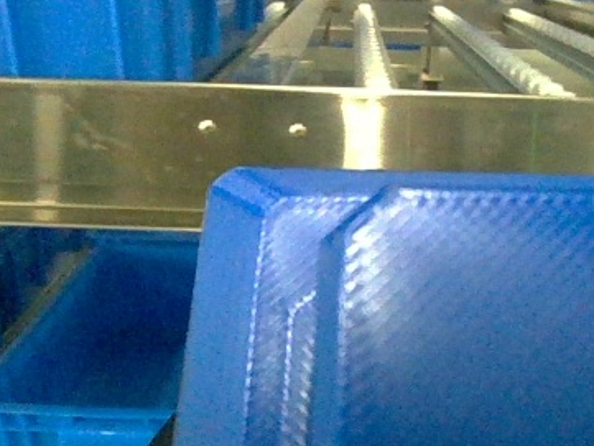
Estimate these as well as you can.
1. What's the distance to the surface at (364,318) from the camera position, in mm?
around 63 millimeters
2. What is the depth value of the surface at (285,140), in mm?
around 382 millimeters
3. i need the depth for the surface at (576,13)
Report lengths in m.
around 1.061 meters
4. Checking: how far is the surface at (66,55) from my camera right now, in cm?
around 40.7 centimeters
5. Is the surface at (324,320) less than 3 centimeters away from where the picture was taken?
no
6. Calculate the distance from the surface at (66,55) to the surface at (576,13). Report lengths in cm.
around 92.1 centimeters
